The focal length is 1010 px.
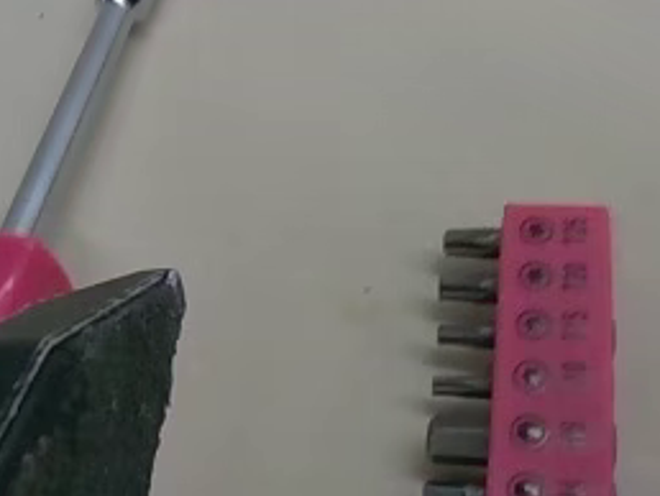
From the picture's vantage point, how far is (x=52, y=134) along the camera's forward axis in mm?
156

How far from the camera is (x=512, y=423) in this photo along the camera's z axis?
4.54 inches

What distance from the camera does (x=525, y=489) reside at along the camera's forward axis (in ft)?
0.365

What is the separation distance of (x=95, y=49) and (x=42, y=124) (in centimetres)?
1.4

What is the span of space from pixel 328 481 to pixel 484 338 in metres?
0.027

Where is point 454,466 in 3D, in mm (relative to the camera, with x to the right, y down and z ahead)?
(15, 27, 122)

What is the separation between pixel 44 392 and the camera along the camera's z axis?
0.236ft

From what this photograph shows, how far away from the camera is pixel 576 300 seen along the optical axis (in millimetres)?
121

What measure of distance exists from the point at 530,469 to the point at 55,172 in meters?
0.083

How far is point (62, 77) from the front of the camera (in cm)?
16.9

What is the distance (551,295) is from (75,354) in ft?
0.212

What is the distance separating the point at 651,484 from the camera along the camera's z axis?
11.4cm

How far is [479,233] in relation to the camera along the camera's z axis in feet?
0.441

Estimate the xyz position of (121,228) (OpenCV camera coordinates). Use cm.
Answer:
(-2.9, -0.3, 15.1)

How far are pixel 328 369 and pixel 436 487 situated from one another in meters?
0.023

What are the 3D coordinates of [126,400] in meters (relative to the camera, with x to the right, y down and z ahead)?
(-0.016, 0.012, 0.085)

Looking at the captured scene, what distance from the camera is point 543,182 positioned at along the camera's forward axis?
14.1cm
